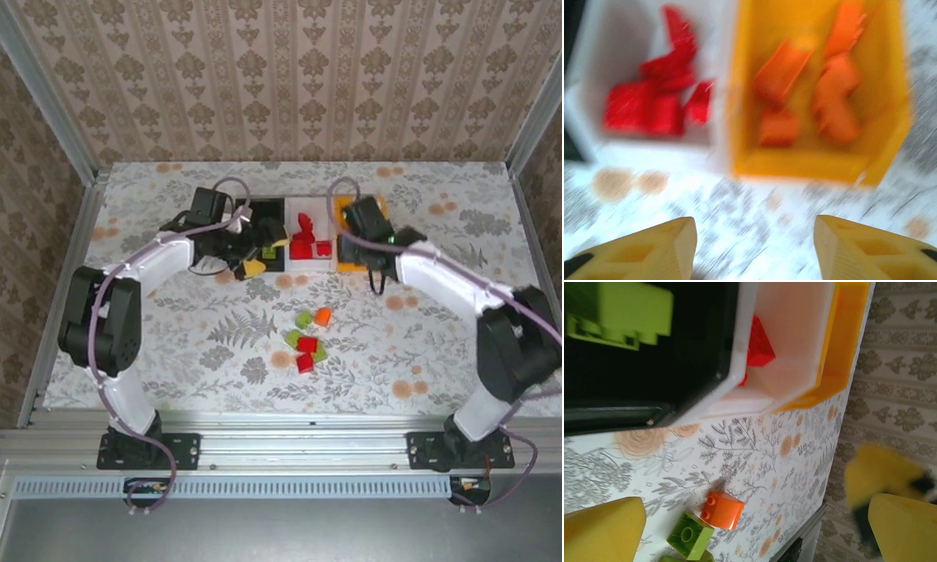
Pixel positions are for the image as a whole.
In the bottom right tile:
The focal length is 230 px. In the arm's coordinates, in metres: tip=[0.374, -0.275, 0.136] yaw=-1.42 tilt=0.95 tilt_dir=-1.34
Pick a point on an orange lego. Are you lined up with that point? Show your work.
Orange lego: at (722, 509)
Going straight down, the gripper lands at: (619, 437)
Offset right in the image ≈ 0.074 m
Offset up in the image ≈ -0.111 m
Image right, in the arm's axes = (cos(yaw), sin(yaw)) = (cos(-1.42), sin(-1.42)) = (0.150, -0.989)
Image up, in the arm's axes = (-sin(yaw), cos(yaw)) = (0.989, 0.150)
Move = offset right × image right + offset up × image up = 0.074 × (0.150, -0.989) + (-0.111) × (0.989, 0.150) = (-0.099, -0.090) m
Goal = tip + move = (0.374, -0.275) + (-0.099, -0.090) = (0.275, -0.365) m
Distance to move = √((-0.099)² + (-0.090)²) = 0.134 m
Lined up (within 0.02 m)? 0.134 ≥ 0.02, so no
